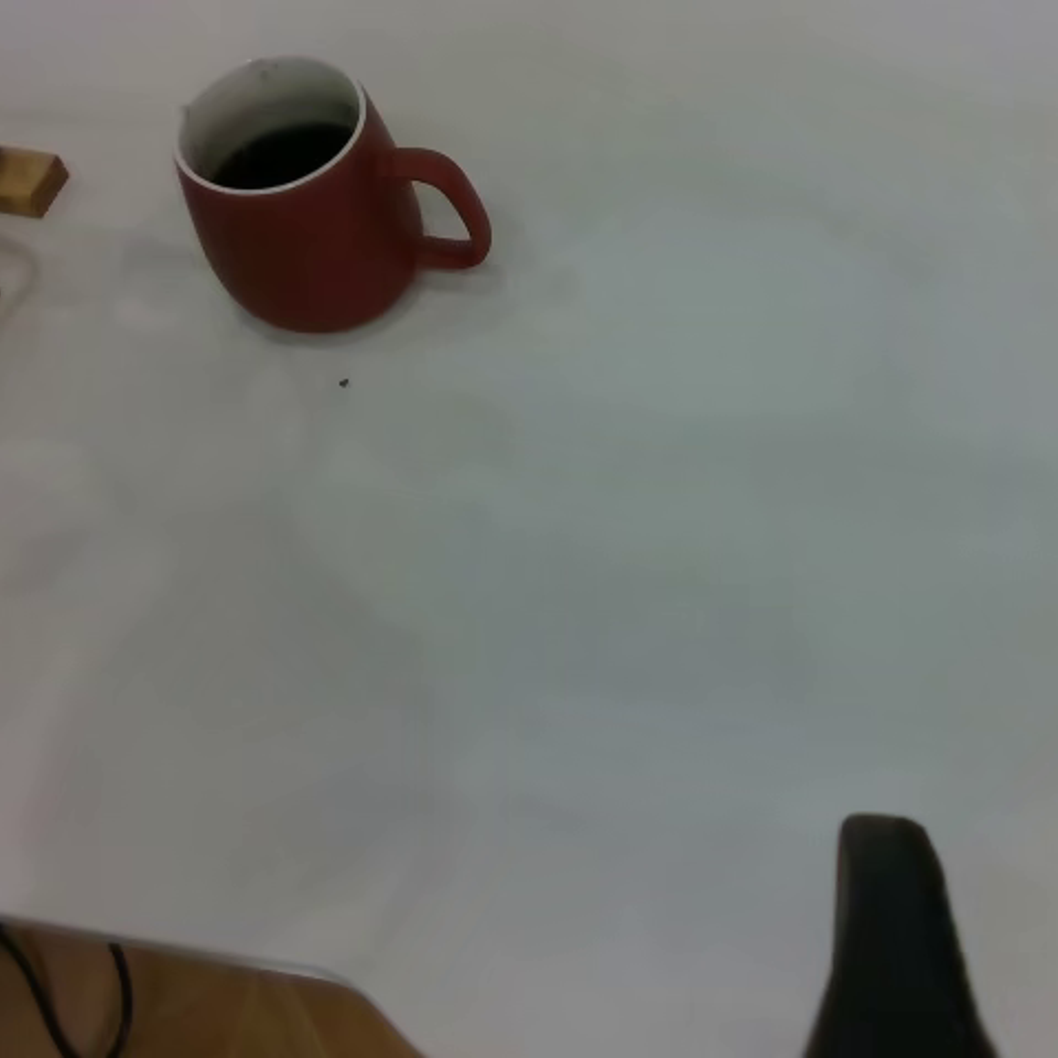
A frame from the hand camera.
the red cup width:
9.1 centimetres
